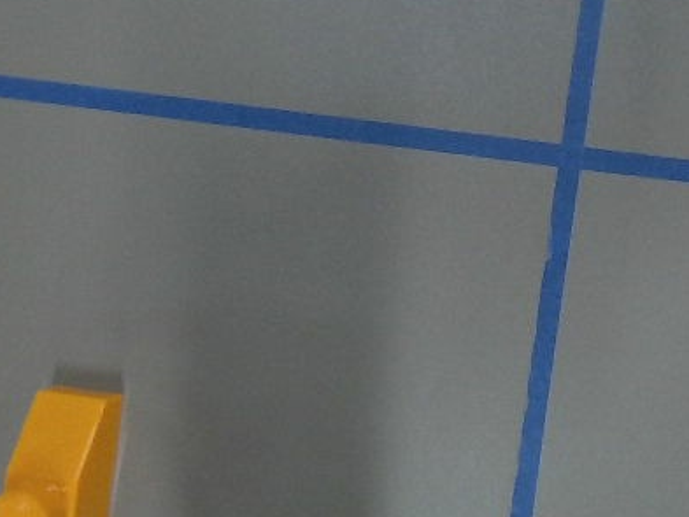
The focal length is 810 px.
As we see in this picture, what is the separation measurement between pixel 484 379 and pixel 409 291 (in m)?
0.05

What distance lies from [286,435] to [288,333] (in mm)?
46

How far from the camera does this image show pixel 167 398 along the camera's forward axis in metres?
0.37

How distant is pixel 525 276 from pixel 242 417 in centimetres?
14.2

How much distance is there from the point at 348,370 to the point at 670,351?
0.469 ft

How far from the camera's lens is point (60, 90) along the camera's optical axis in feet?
1.25

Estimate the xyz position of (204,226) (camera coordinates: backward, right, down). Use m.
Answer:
(-0.373, -0.062, -0.014)

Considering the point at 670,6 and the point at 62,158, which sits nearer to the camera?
the point at 670,6

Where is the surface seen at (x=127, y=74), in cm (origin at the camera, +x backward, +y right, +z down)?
(-37.9, -9.6, -8.1)

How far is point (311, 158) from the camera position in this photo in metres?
0.37

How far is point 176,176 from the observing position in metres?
0.38

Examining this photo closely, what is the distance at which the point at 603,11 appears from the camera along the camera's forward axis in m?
0.35

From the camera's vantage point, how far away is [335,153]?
1.198 feet

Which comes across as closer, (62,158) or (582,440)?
(582,440)

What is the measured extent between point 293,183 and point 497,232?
0.09m

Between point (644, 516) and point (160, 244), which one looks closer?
point (644, 516)

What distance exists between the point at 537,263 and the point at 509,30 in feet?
0.34

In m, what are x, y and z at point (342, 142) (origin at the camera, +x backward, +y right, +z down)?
(-0.365, 0.000, -0.051)

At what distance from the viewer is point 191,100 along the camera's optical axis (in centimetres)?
37.4

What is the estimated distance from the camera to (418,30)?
1.184 ft

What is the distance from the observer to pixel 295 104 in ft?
1.21
